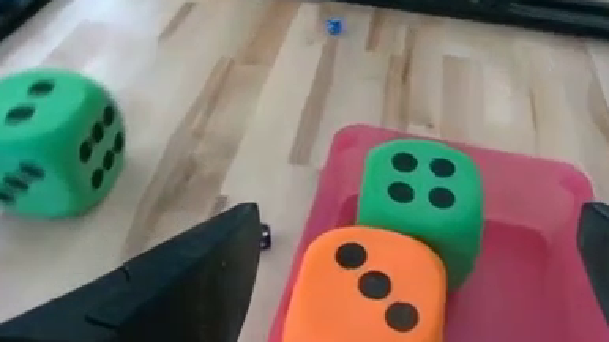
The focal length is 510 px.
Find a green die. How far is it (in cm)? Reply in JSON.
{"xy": [37, 137], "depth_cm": 32.1}
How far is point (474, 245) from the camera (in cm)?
31.1
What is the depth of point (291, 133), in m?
0.46
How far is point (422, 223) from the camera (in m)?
0.30
